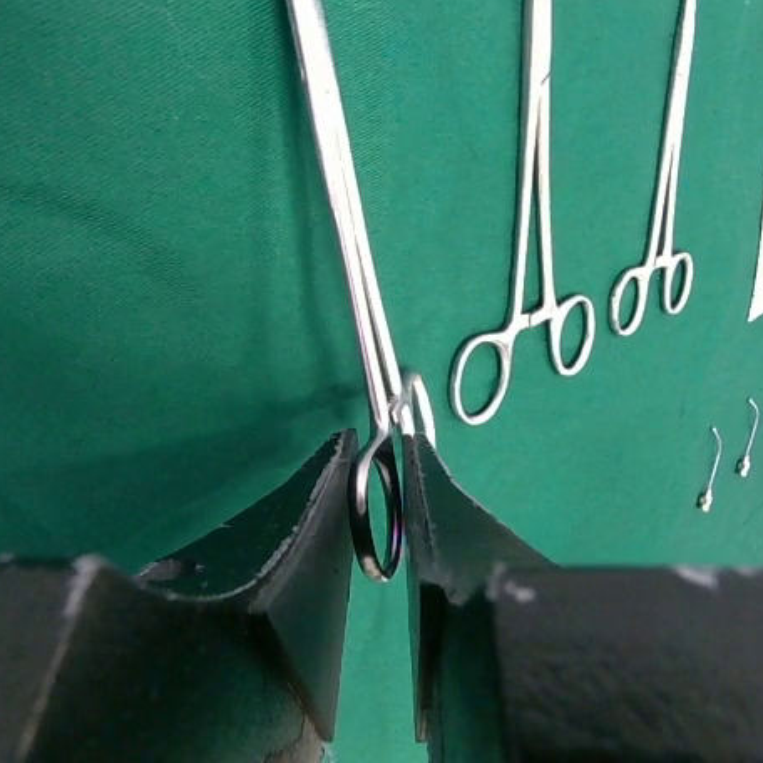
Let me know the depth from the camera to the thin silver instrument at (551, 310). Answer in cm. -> 21.1
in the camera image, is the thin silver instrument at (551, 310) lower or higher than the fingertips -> higher
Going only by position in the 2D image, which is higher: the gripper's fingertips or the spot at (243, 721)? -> the gripper's fingertips
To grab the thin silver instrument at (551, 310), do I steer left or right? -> right
